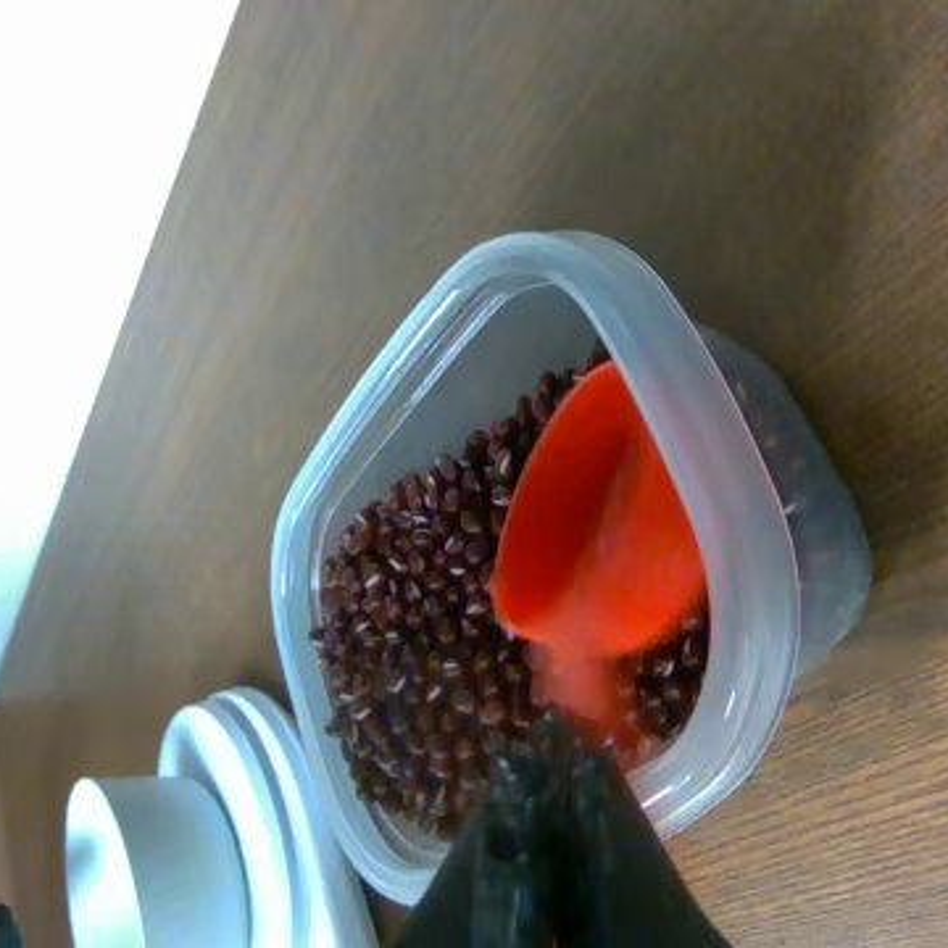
1. Estimate the camera's range to the white bowl at (156,886). Tell me briefly.
Its depth is about 33.6 cm.
2. How far are the tips of the gripper jaws from the orange scoop? Tell me briefly.
I estimate 8.7 cm.
3. For the next grasp on the white bowl at (156,886), shift left or shift right? Tell me briefly.
It's left for the white bowl at (156,886).
4. Estimate the vertical offset, in the gripper's own frame, from the end-effector axis to the white bowl at (156,886). Tell me briefly.
You need 21.7 cm down.
